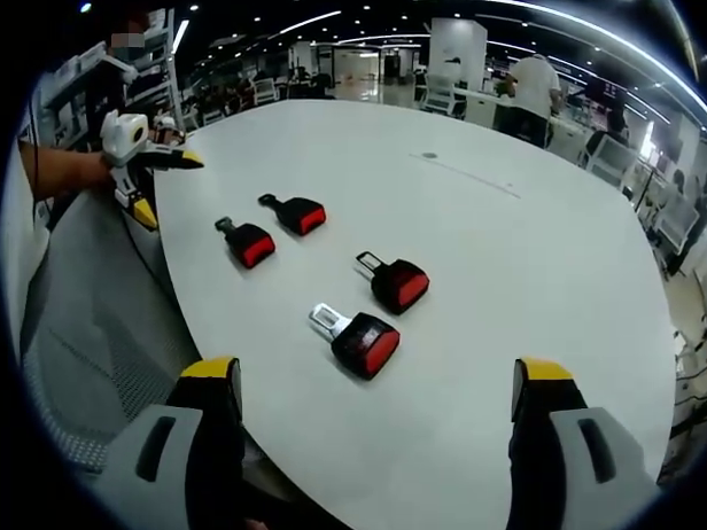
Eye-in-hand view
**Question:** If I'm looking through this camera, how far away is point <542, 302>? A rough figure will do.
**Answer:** 10 in.

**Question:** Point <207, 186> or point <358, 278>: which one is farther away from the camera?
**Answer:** Point <207, 186>.

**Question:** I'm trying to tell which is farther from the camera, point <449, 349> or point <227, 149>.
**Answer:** That's point <227, 149>.

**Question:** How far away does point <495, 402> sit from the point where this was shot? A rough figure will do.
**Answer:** 7 in or so.

